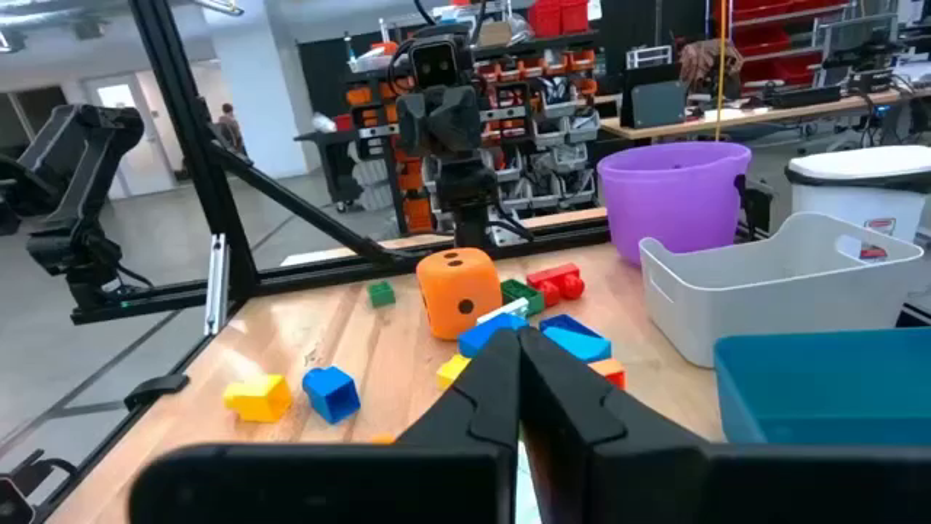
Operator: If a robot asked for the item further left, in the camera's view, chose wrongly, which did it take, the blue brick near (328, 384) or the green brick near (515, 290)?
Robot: the green brick
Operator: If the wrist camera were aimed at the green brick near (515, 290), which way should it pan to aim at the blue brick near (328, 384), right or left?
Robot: left
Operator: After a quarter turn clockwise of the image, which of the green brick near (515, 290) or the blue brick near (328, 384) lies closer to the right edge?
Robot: the green brick
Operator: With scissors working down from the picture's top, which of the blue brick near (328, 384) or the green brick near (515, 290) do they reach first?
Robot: the green brick
